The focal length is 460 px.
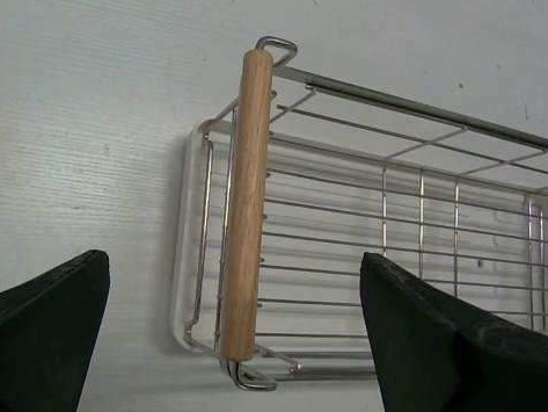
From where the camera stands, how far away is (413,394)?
0.333 ft

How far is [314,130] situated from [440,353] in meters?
0.368

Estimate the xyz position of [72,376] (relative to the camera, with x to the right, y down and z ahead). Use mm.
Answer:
(-54, 45, 117)

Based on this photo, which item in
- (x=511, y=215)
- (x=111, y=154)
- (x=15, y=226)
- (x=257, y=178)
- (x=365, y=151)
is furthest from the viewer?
(x=511, y=215)

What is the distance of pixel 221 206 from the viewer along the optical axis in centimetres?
37.5

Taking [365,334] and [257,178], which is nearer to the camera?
[257,178]

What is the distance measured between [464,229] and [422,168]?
0.080 m

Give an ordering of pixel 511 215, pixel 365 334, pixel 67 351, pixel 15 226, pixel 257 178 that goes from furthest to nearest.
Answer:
1. pixel 511 215
2. pixel 365 334
3. pixel 15 226
4. pixel 257 178
5. pixel 67 351

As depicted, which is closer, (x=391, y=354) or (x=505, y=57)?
(x=391, y=354)

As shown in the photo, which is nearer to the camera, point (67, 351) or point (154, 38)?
point (67, 351)

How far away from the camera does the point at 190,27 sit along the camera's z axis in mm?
399

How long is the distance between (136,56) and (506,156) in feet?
1.447

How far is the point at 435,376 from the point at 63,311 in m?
0.087

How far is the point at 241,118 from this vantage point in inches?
8.65

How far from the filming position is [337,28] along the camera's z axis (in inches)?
18.54

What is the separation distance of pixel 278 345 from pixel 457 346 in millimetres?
329

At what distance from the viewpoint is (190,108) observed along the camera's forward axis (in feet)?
1.279

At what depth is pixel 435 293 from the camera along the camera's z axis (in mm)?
106

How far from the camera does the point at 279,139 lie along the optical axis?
0.412 m

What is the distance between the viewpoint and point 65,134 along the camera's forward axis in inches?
13.47

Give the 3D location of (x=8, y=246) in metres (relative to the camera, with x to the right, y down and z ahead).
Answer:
(-0.191, 0.029, 0.316)

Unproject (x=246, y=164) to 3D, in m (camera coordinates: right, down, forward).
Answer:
(-0.013, -0.019, 0.213)

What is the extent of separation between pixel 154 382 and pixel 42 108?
0.229 m
